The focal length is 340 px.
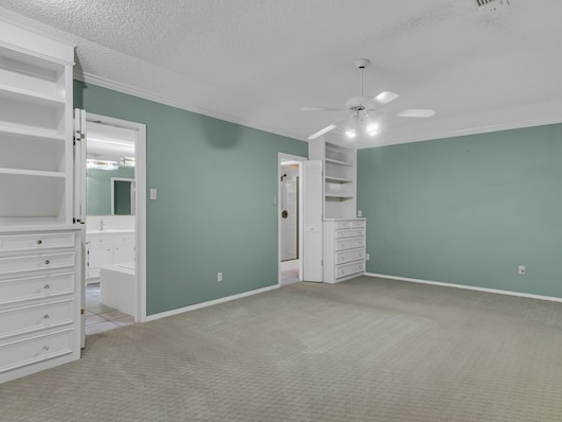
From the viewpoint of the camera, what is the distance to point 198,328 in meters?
3.48

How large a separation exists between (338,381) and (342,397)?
0.21 m

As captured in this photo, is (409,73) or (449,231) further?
(449,231)

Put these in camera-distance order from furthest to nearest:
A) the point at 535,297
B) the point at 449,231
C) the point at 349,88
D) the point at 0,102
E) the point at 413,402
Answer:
the point at 449,231, the point at 535,297, the point at 349,88, the point at 0,102, the point at 413,402

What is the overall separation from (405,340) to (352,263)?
115 inches

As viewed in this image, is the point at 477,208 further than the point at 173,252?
Yes

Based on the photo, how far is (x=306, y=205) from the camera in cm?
586

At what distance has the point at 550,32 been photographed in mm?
2443

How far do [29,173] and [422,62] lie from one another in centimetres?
336

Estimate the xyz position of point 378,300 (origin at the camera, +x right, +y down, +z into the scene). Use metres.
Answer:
(1.30, 1.19, 4.47)

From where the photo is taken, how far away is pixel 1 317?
2.44 m

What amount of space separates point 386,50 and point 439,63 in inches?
23.3

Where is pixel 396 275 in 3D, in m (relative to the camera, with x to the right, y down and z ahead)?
(2.03, 1.12, 5.87)

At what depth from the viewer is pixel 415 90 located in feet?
12.3

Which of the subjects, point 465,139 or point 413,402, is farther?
point 465,139

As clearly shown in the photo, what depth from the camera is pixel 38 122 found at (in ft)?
9.87

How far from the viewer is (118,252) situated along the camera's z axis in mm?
5863

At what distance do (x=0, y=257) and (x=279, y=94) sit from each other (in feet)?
9.75

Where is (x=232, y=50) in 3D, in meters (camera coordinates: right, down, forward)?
(-0.40, -1.35, 2.93)

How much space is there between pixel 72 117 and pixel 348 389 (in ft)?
9.59

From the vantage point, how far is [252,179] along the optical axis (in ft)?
15.9

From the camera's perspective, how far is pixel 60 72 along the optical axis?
2978mm

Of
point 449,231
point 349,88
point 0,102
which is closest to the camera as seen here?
point 0,102
